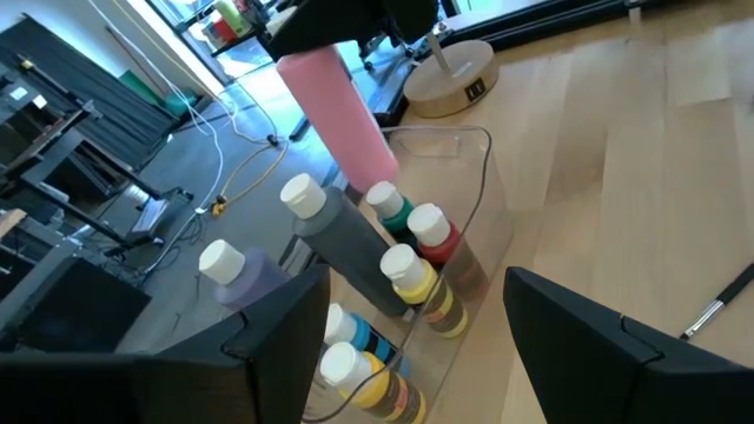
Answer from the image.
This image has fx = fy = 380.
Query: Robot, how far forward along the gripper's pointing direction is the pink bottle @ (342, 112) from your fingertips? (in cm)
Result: 21.4 cm.
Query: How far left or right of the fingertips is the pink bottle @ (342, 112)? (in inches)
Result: Left by 1.6 in.
